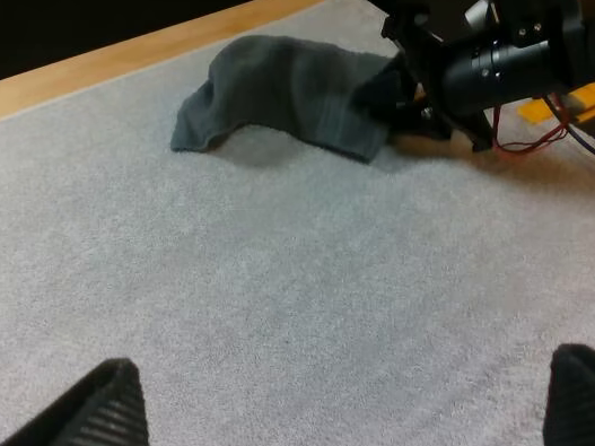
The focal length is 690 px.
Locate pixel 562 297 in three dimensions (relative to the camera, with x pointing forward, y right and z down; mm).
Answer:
(549, 214, 60)

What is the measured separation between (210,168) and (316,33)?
259mm

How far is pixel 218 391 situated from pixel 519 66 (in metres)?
0.325

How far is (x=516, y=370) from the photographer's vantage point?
1.627 ft

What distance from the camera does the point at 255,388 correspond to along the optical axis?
0.467 metres

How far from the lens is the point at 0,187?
0.569m

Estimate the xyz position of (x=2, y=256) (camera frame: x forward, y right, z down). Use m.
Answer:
(0.522, -0.219, 0.025)

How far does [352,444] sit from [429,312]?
0.128m

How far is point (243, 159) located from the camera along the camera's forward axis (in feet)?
2.046

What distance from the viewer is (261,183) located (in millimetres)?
605

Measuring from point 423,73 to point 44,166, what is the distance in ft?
1.067

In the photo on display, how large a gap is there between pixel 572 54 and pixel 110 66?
436 mm

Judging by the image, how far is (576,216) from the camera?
0.617 metres

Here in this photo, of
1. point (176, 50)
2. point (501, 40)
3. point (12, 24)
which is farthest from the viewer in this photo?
point (12, 24)

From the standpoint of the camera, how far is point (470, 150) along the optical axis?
0.667 meters

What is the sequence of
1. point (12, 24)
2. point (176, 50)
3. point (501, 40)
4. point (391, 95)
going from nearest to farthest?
point (501, 40) → point (391, 95) → point (176, 50) → point (12, 24)

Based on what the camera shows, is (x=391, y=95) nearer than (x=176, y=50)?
Yes

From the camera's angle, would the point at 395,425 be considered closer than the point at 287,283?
Yes

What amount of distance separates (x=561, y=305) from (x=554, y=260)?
0.049 m

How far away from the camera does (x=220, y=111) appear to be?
606 millimetres

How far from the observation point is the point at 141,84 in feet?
2.237

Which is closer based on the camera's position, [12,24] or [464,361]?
[464,361]

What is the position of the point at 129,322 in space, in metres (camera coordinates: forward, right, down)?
(0.494, -0.119, 0.071)
